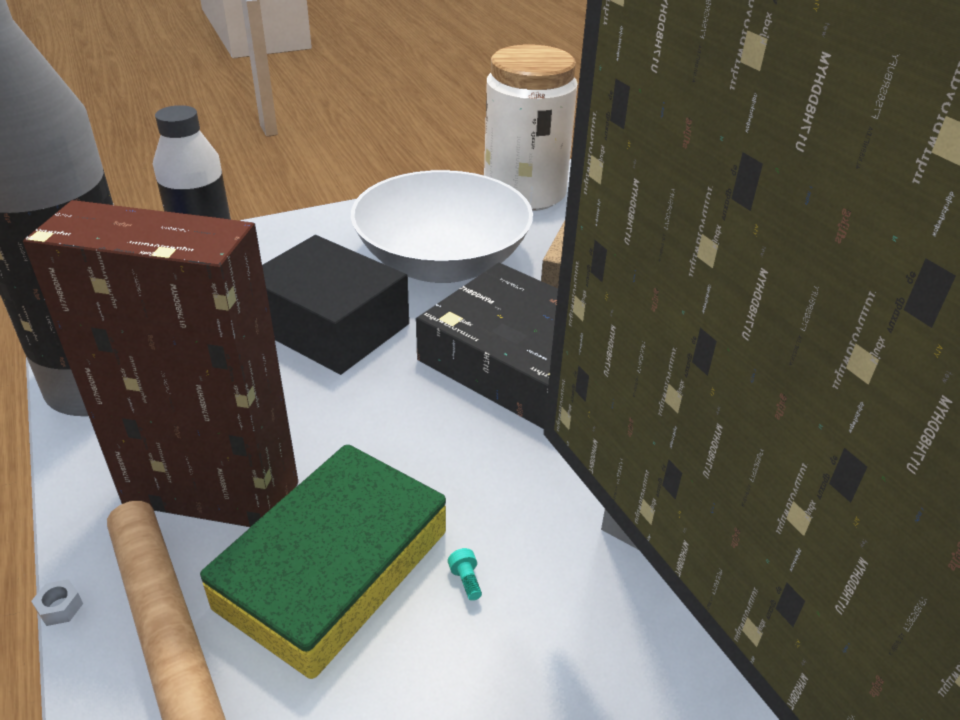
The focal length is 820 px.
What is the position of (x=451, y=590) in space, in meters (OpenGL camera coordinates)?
(-0.015, -0.124, -0.442)

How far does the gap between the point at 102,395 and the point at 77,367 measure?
0.76 inches

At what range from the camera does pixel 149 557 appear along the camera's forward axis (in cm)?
42.4

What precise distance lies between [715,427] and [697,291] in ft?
0.15

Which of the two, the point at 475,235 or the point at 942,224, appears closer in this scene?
the point at 942,224

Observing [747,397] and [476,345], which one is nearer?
[747,397]

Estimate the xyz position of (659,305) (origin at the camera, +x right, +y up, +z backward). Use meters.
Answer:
(0.061, 0.019, -0.280)

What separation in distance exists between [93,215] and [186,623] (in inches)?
7.86

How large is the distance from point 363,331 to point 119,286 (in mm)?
220

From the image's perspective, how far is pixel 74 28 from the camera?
9.830 ft

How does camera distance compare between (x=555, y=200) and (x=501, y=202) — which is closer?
(x=501, y=202)

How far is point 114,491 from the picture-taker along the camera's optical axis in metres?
0.49

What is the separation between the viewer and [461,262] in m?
0.62

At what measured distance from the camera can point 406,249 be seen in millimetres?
700

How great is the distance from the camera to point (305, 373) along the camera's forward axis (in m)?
0.58

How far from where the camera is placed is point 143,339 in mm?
393

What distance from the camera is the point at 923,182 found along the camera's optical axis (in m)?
0.18
